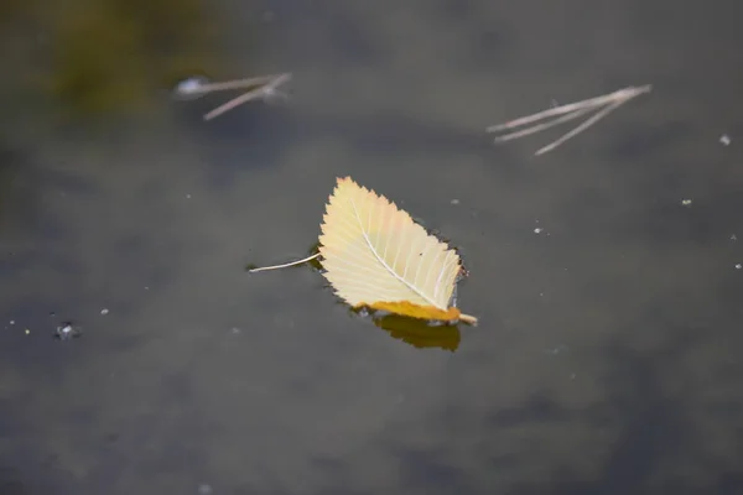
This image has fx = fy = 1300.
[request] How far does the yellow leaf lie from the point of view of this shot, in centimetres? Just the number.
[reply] 37.8
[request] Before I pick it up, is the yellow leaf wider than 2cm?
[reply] Yep
